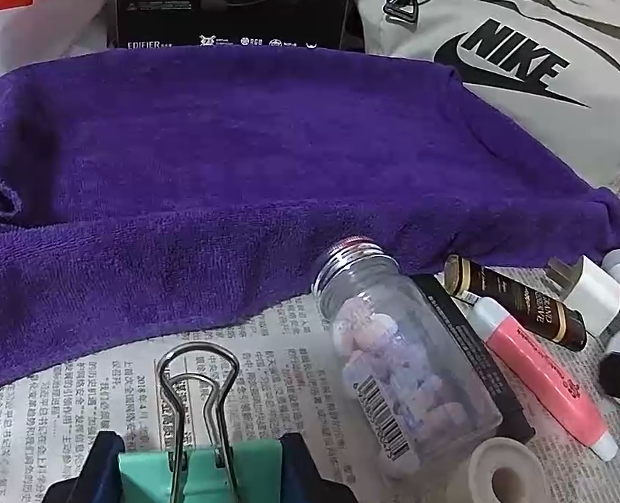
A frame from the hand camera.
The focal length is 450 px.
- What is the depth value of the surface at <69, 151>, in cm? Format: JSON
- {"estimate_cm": 21.1}
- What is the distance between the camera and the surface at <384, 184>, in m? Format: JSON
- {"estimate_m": 0.237}
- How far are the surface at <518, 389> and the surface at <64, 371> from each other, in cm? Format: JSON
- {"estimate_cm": 16.7}
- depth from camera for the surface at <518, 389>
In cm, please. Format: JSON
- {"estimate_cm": 15.7}
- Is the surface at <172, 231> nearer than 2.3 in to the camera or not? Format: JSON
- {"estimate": false}
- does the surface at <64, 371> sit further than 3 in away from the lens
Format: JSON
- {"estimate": true}
